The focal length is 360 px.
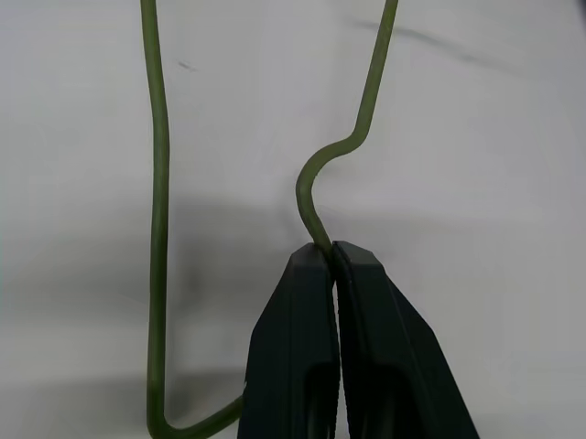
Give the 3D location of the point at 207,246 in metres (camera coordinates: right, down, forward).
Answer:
(-0.024, 0.008, 0.108)

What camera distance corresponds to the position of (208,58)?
12.7 cm

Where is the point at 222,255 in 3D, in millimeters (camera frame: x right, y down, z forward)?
(-20, 11, 109)

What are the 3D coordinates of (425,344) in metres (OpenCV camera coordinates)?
(0.025, 0.023, 0.066)

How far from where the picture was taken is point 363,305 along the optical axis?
0.069 m

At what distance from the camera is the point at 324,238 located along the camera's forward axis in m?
0.095

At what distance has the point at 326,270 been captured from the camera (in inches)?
3.08

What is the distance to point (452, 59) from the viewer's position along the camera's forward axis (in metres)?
0.174

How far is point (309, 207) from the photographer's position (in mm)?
96

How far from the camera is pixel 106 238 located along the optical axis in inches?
3.82

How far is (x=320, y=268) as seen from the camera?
78 millimetres

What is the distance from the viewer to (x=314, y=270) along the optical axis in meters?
0.077
